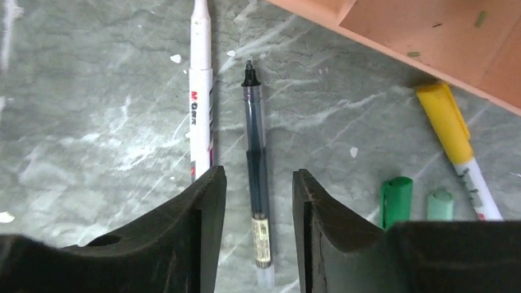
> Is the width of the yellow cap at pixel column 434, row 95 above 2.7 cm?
No.
